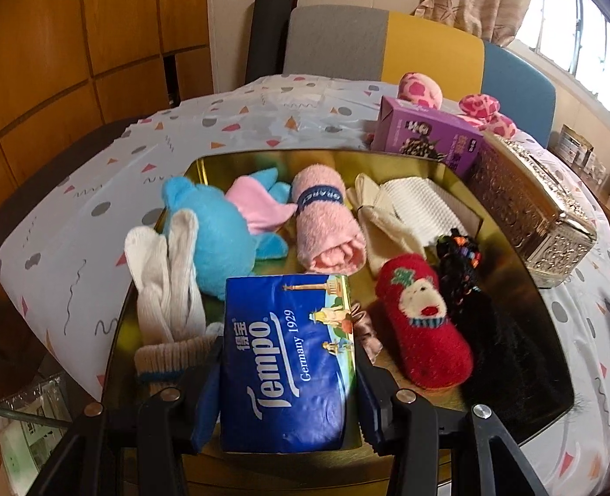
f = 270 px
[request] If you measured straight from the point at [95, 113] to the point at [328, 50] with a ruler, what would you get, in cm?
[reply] About 85.2cm.
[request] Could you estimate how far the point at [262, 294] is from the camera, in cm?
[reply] About 10.5cm.
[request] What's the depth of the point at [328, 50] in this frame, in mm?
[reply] About 810mm.
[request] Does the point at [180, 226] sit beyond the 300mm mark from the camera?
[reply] No.
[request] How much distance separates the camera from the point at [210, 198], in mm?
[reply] About 164mm.
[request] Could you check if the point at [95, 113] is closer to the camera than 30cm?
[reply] No.
